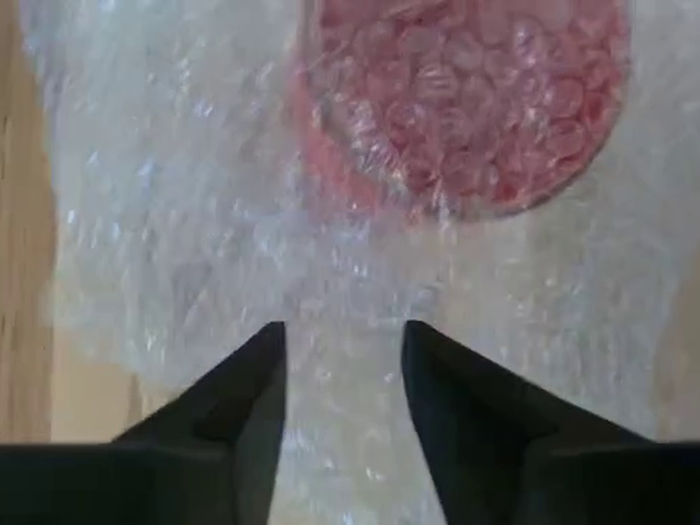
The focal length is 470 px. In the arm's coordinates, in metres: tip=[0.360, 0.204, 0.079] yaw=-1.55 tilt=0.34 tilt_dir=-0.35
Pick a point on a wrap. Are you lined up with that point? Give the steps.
Wrap: at (177, 219)
Going straight down, the gripper lands at: (300, 293)
Error right in the image: about -0.055 m
Error up in the image: about 0.033 m
Image right, in the arm's axes = (cos(yaw), sin(yaw)) = (cos(-1.55), sin(-1.55)) = (0.021, -1.000)
Image up, in the arm's axes = (-sin(yaw), cos(yaw)) = (1.000, 0.021)
Move = error right * image right + error up * image up = -0.055 * (0.021, -1.000) + 0.033 * (1.000, 0.021) = (0.032, 0.056) m
Goal = tip + move = (0.360, 0.204) + (0.032, 0.056) = (0.392, 0.260) m
Length of the move = sqrt(0.032^2 + 0.056^2) = 0.064 m
Lined up (within 0.02 m)? 0.064 >= 0.02, so no
